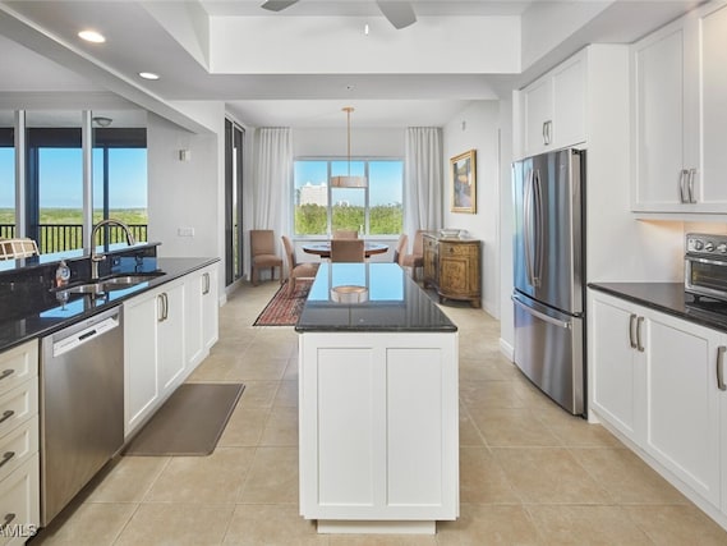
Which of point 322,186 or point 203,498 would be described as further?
point 322,186

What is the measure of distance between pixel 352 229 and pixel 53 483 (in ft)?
25.4

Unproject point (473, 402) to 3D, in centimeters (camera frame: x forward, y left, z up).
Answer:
(330, -78, -91)

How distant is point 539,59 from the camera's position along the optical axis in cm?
315

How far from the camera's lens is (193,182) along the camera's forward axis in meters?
6.18

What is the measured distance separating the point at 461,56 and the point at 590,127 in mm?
1096

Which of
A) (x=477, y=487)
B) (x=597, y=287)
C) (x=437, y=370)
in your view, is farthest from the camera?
(x=597, y=287)

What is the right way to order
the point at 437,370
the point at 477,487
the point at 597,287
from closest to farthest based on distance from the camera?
the point at 437,370
the point at 477,487
the point at 597,287

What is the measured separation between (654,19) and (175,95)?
11.8ft

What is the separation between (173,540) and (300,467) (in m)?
0.59

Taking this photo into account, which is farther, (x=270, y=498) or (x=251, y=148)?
(x=251, y=148)

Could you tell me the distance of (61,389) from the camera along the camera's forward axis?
74.1 inches

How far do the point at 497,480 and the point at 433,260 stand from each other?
5.30 meters

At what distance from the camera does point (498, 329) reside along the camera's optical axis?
5364 millimetres

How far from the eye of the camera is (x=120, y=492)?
2.19 metres

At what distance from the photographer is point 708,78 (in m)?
2.26

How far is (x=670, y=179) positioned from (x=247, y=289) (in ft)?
22.0

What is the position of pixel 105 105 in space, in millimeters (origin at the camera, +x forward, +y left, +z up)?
(5326, 2975, 1929)

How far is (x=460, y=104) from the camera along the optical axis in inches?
275

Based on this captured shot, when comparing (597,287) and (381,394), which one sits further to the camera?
(597,287)

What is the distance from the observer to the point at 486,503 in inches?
83.3

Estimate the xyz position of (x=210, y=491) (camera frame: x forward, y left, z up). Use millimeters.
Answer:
(2200, 728, -1037)

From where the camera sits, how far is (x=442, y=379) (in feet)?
6.04
